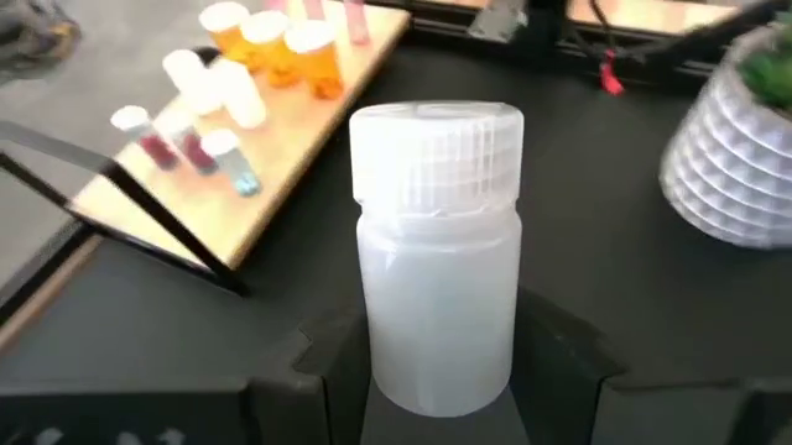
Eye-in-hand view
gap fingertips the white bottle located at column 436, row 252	0.038 m
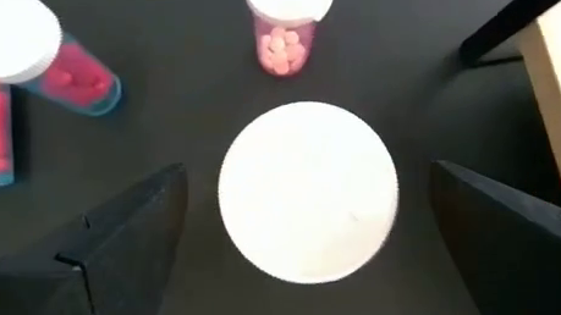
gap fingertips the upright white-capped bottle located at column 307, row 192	0.009 m
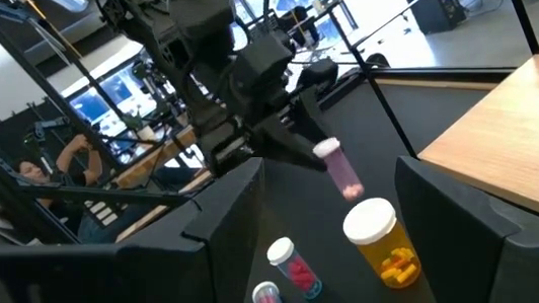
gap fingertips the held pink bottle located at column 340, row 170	0.206 m
